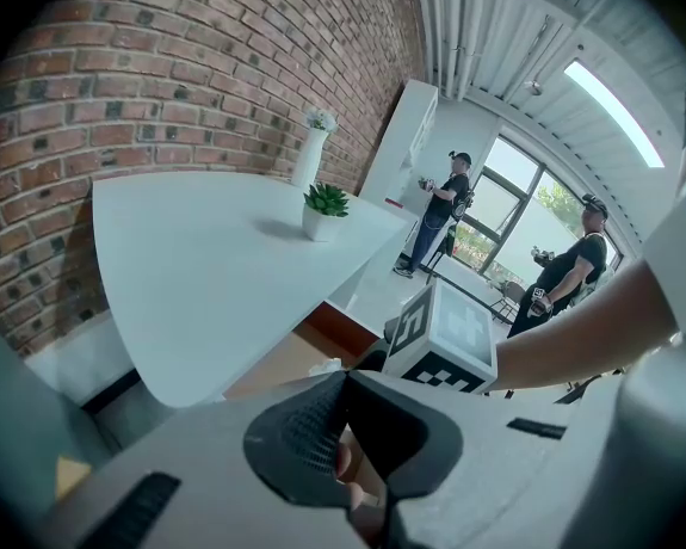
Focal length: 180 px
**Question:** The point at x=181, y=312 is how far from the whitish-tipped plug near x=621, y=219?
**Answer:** I can't spot any whitish-tipped plug.

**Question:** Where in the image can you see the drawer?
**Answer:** x=307, y=337

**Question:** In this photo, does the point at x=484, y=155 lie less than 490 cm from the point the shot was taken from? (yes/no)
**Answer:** Yes.

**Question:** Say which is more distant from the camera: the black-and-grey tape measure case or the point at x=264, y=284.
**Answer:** I can't spot any black-and-grey tape measure case.

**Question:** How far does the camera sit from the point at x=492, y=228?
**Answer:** Close to 254.5 cm.

